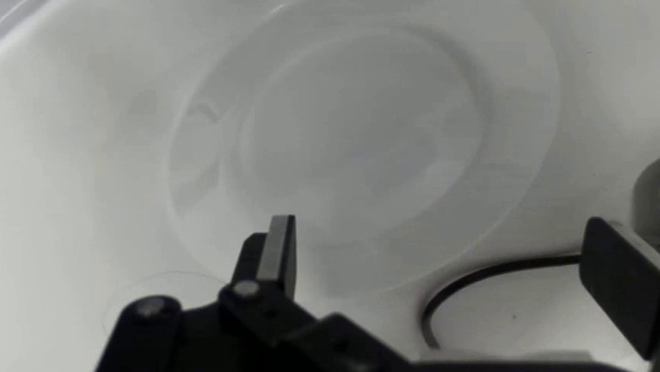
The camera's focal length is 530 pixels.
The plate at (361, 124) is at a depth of 24.7 centimeters.
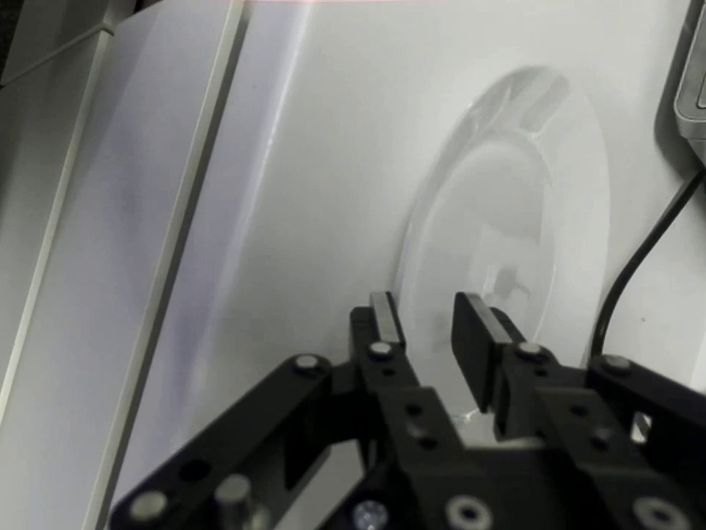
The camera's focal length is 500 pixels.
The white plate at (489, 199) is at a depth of 23.2 centimeters.
